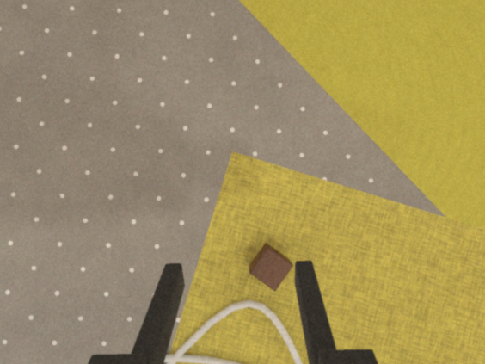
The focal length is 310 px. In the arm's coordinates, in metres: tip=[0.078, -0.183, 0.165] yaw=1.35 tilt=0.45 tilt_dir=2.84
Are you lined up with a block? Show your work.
Block: pixel (270, 267)
Where the gripper would land: (240, 241)
Offset right in the picture ~ 0.024 m
Offset up in the picture ~ -0.017 m
Picture right, in the arm's axes = (cos(yaw), sin(yaw)) = (cos(1.35), sin(1.35)) = (0.219, 0.976)
Picture up, in the arm's axes = (-sin(yaw), cos(yaw)) = (-0.976, 0.219)
Move = offset right * picture right + offset up * picture up = 0.024 * (0.219, 0.976) + (-0.017) * (-0.976, 0.219) = (0.022, 0.020) m
Target = tip + move = (0.078, -0.183) + (0.022, 0.020) = (0.100, -0.163) m
Length of the move = sqrt(0.022**2 + 0.020**2) = 0.030 m
Lined up (within 0.02 m)? 0.030 >= 0.02, so no
